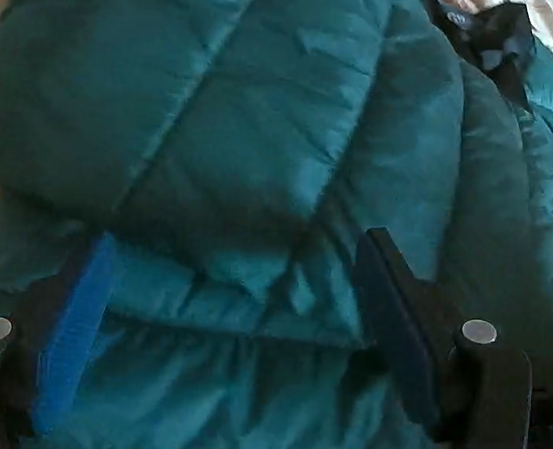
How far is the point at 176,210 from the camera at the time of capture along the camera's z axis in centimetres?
13.5

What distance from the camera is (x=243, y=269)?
0.469ft

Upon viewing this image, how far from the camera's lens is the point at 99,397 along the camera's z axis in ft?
0.405

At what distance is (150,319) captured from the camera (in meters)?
0.138

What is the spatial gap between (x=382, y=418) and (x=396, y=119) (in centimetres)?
10.4

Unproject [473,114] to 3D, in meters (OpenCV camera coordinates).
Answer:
(0.084, -0.043, 0.186)

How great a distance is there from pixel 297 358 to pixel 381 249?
0.203 feet

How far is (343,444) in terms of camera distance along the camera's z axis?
148 mm

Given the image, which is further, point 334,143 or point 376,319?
point 334,143

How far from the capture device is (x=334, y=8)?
157mm

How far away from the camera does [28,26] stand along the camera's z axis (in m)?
0.136

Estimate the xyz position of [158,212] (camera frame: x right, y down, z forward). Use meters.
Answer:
(-0.033, -0.003, 0.134)

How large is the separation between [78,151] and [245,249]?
0.185 ft

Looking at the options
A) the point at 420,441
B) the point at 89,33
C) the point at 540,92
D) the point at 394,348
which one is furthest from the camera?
the point at 540,92

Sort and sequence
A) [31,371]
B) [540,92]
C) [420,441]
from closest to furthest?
1. [31,371]
2. [420,441]
3. [540,92]

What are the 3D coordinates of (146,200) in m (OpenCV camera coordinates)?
(-0.037, -0.006, 0.133)

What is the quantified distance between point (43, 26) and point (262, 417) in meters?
0.144

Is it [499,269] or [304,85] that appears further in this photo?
[499,269]

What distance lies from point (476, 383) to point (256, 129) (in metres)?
0.097

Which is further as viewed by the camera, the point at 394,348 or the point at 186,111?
the point at 186,111

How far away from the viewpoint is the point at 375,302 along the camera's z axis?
10.6 centimetres

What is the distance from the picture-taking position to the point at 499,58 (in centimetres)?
29.7

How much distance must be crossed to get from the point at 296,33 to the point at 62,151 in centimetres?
8.5
